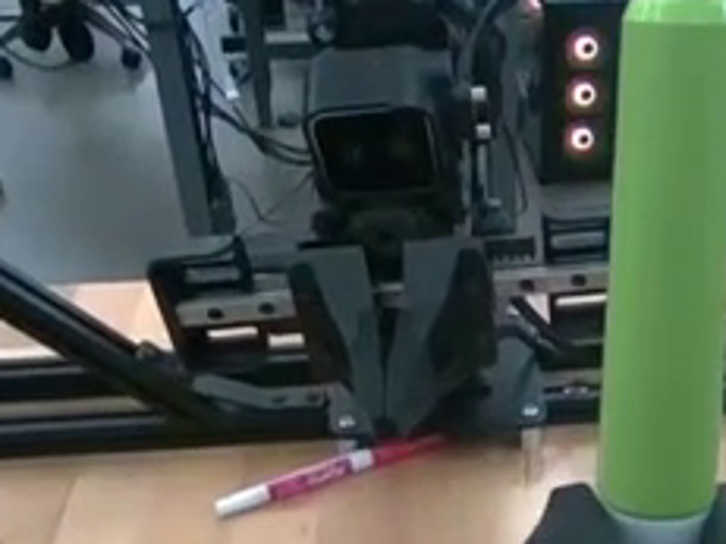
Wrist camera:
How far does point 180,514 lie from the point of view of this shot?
583mm
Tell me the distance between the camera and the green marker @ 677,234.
89mm
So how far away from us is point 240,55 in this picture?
2951mm
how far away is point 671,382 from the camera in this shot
91mm
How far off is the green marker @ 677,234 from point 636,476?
24mm
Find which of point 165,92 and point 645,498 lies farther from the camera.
Point 165,92
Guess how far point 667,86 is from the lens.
87mm
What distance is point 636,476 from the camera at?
94mm
